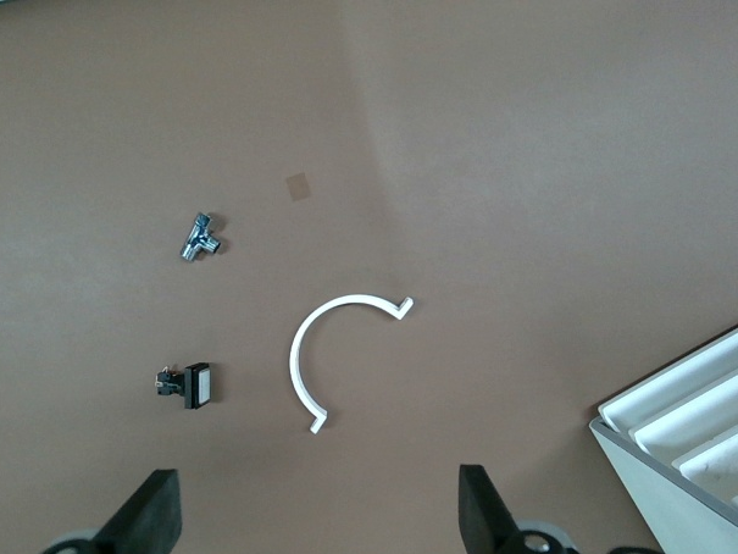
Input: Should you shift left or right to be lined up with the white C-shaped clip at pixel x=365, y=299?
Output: right
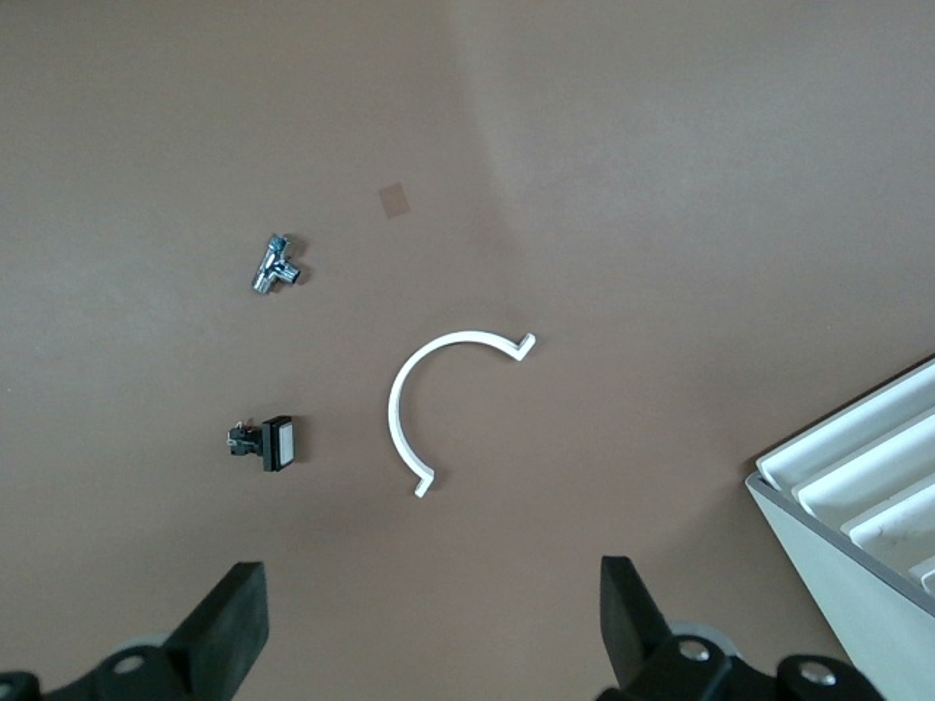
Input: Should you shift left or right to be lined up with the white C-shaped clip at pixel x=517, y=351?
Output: right
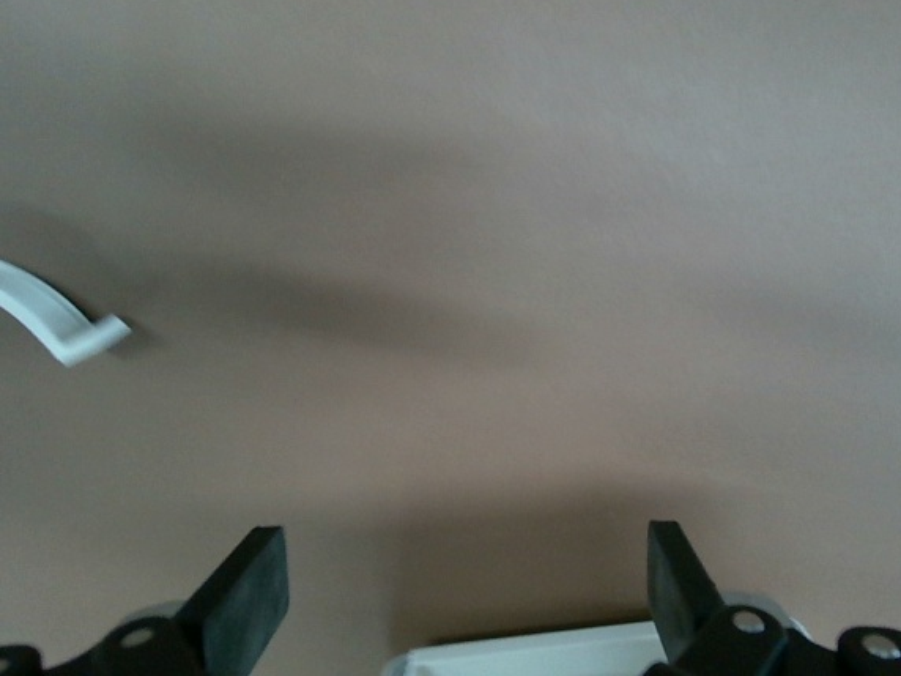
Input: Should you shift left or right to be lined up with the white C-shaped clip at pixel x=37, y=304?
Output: left
